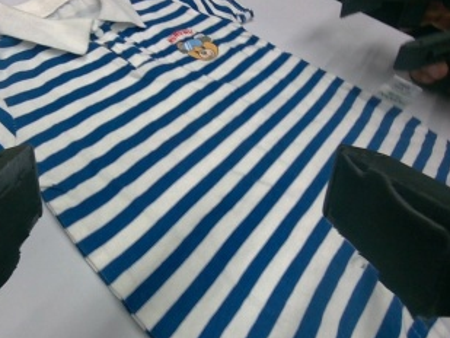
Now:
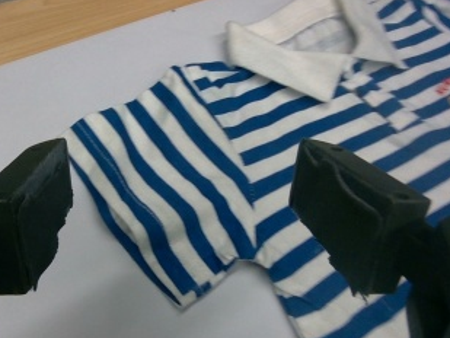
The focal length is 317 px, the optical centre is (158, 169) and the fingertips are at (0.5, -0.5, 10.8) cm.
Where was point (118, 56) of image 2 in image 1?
out of view
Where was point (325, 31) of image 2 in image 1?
[82, 5]
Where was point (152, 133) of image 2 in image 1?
out of view
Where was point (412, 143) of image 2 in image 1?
[146, 74]
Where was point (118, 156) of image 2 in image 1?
out of view
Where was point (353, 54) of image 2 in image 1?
[98, 17]
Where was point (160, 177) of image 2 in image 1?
out of view
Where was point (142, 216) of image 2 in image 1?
out of view
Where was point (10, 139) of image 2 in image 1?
out of view
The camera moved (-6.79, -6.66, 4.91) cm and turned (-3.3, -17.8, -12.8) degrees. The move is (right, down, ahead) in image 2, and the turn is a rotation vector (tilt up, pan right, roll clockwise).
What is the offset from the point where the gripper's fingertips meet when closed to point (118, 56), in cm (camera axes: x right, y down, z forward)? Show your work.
Same point in image 1: out of view, so can't triangulate
Depth by eye ~ 22.1 cm
Right of the camera = (x - centre x) * depth / focal length = (118 - 158) * 22.1 / 317 = -2.8 cm
Down from the camera = (y - centre y) * depth / focal length = (56 - 169) * 22.1 / 317 = -7.9 cm
Offset = (right, down, depth) - fingertips = (-2.8, -7.9, 22.1) - (0.5, -0.5, 10.8) = (-3.3, -7.4, 11.3) cm
Between the fingers? no
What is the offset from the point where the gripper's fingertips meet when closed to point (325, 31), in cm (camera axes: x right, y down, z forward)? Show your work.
Same point in image 1: (82, 5)
Lens distortion: small
Corrected for the turn = (82, 5) rotated by (3.3, 17.8, 12.8) degrees = (221, -20)
Parallax in x = 221 - 325 = -104 px
Pixels from centre = 221 - 158 = 63 px
Depth = (focal length * move right - pixels from centre * move ahead) / parallax = (317 * (-6.79) - 63 * 4.91) / (-104) = (-2152.43 - 309.33) / (-104) = -2461.76 / (-104) = 23.7 cm
Right of the camera = (x - centre x) * depth / focal length = (325 - 158) * 23.7 / 317 = 12.5 cm
Down from the camera = (y - centre y) * depth / focal length = (31 - 169) * 23.7 / 317 = -10.3 cm
Offset = (right, down, depth) - fingertips = (12.5, -10.3, 23.7) - (0.5, -0.5, 10.8) = (12.0, -9.8, 12.9) cm
Between the fingers? no
